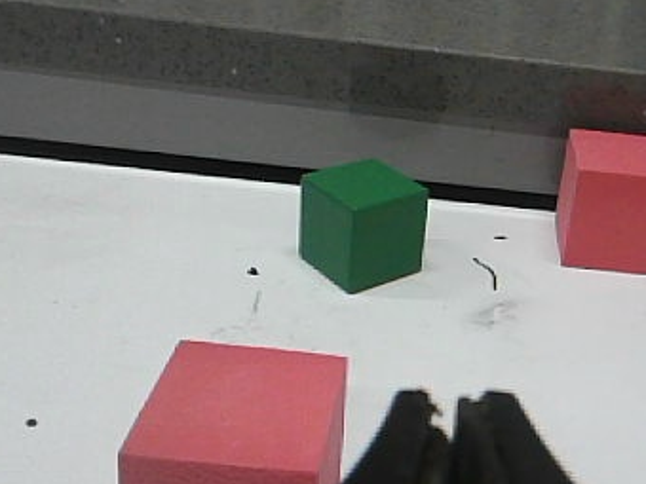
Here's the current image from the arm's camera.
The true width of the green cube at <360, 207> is 64 millimeters.
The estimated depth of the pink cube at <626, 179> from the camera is 495 millimeters.
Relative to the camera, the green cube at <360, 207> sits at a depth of 454 millimeters.
